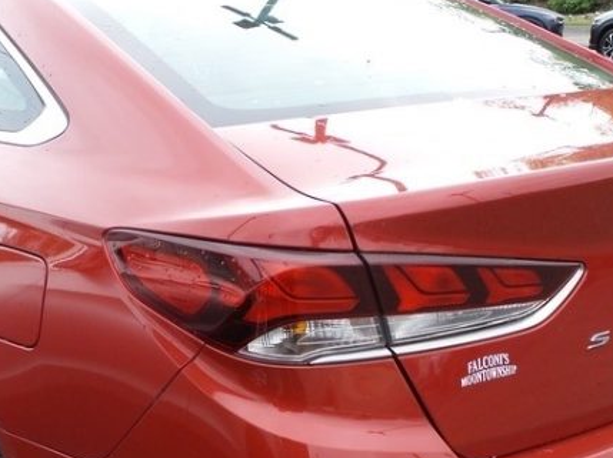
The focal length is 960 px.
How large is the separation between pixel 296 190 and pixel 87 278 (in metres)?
0.38

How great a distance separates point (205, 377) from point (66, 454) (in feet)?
1.26

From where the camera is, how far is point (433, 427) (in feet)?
4.59

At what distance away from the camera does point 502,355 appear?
1.45 metres

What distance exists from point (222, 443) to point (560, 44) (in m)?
1.71

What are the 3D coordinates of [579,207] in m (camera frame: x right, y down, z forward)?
(0.42, -0.03, 1.53)

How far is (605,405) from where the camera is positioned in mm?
1594

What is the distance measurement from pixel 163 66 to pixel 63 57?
207 mm

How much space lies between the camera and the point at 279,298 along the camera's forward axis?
136cm

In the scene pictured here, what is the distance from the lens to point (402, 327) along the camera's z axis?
1.39m

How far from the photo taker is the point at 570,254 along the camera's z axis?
1.52 meters

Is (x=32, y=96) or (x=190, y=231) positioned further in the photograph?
(x=32, y=96)

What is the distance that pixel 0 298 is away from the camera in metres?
1.73

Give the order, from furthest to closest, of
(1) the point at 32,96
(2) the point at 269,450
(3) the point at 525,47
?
(3) the point at 525,47 → (1) the point at 32,96 → (2) the point at 269,450

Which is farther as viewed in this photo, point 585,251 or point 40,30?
point 40,30

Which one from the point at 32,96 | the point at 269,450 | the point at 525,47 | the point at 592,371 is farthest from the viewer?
the point at 525,47

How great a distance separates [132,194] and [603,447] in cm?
88

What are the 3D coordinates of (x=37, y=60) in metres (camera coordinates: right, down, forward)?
(-0.54, -0.34, 1.94)

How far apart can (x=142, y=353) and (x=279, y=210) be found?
1.01ft

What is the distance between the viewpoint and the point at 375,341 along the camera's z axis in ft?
4.54

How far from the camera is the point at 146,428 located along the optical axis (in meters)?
1.46

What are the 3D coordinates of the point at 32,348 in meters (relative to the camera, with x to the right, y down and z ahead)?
(-0.48, 0.21, 1.64)
